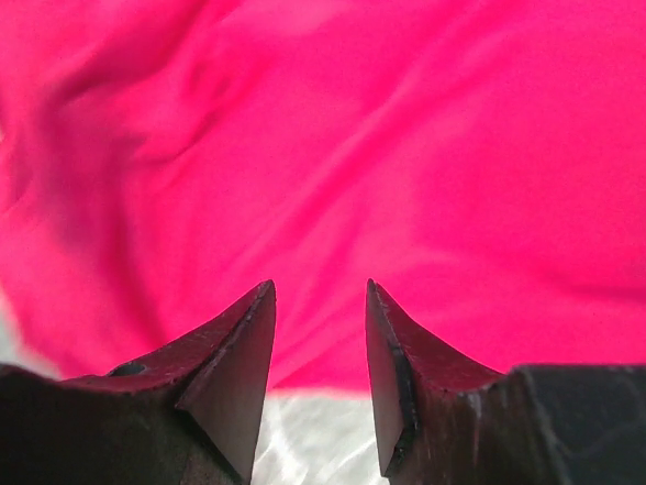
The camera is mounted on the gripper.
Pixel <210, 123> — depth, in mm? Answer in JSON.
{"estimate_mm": 274}

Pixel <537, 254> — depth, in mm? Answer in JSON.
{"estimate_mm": 218}

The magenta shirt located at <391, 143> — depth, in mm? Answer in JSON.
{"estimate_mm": 233}

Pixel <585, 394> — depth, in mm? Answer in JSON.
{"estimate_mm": 32}

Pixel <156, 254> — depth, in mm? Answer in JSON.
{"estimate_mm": 312}

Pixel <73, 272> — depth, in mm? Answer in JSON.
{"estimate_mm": 349}

